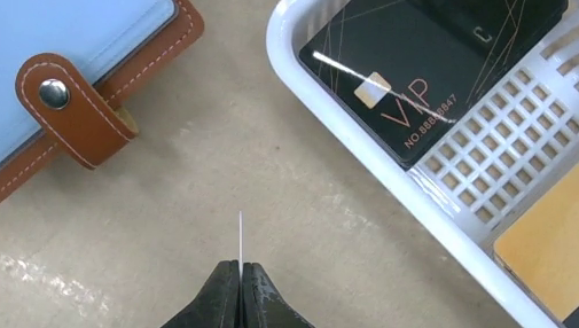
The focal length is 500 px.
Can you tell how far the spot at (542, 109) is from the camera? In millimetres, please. 212
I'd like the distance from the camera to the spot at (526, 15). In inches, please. 7.3
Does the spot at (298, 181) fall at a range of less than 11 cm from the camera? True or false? False.
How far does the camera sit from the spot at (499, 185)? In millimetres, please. 208
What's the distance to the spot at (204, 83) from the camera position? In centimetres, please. 21.2
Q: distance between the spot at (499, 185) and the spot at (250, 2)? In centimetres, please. 12.8
